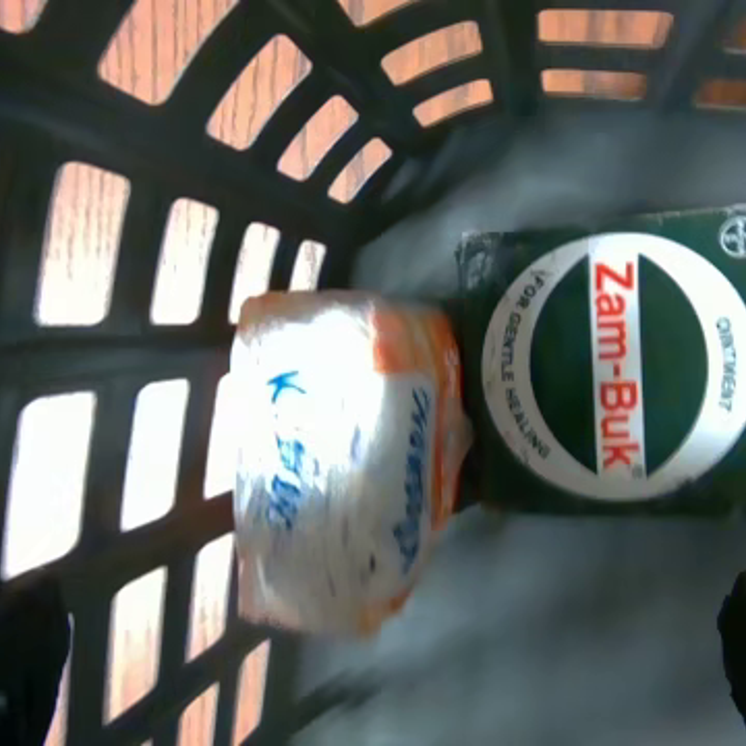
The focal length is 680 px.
### What side-to-side motion aligns the claw with the green pack near <618, 311>, in inches? A rough figure will do. Answer in JSON. Count left as positive.
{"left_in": -2}

### What forward advance puts the fingertips level with the green pack near <618, 311>, in inches? A rough figure will do. Answer in JSON.
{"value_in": 3}

